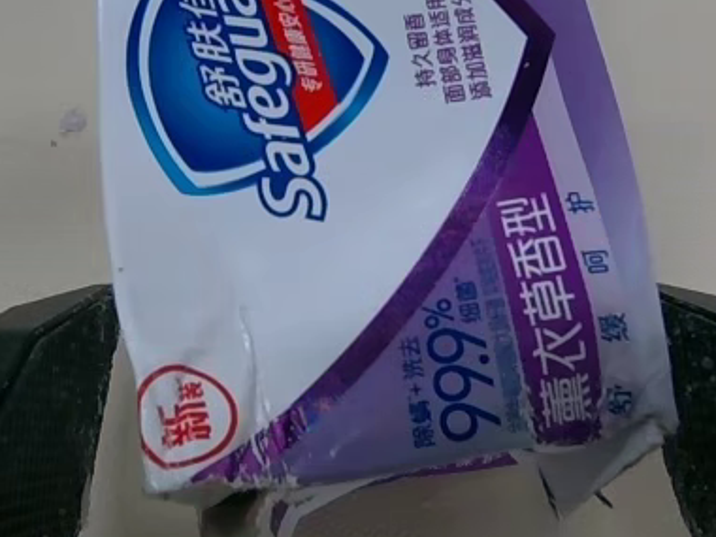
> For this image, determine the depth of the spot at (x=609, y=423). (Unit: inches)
~3.0 in
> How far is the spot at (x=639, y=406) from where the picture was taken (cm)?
~7.7 cm
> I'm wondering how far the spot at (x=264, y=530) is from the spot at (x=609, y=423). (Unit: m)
~0.040 m
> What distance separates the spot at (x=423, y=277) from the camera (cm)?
~7.8 cm
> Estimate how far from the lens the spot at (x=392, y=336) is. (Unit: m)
~0.076 m
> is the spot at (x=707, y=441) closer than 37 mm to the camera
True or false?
false
